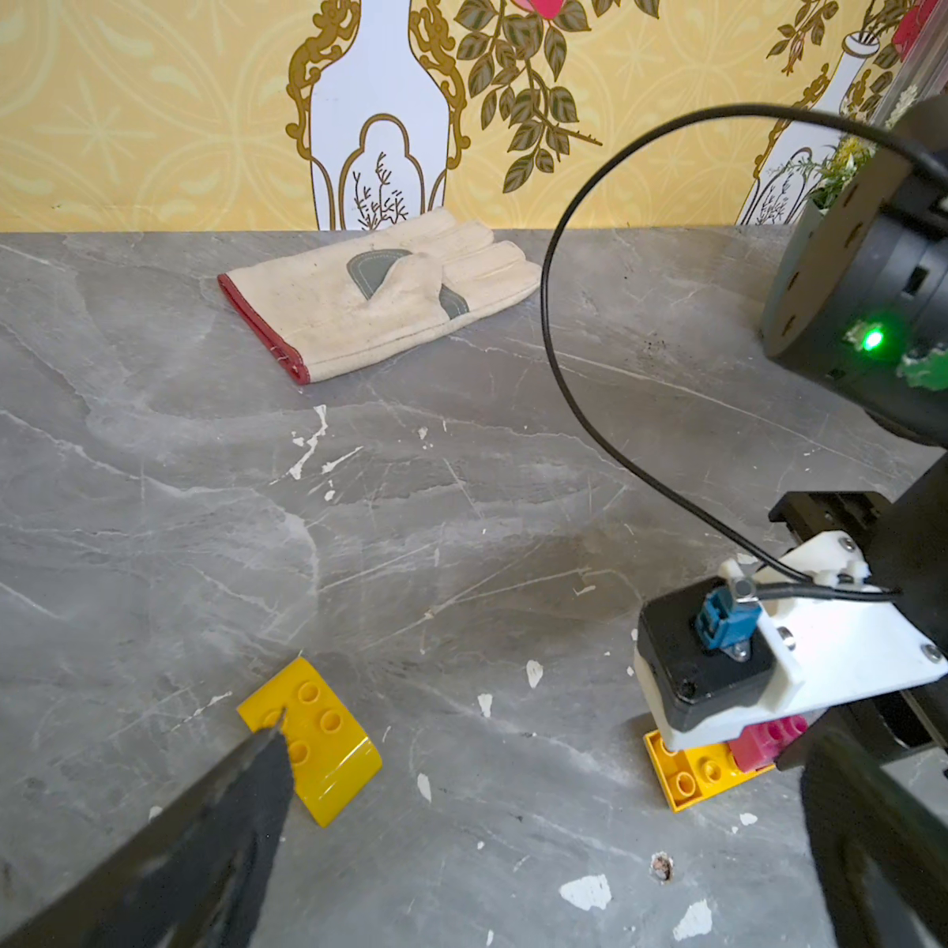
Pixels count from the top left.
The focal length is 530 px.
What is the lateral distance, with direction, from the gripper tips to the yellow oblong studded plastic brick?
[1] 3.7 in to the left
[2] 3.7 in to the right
1

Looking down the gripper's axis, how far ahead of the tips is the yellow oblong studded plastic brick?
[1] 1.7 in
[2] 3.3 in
2

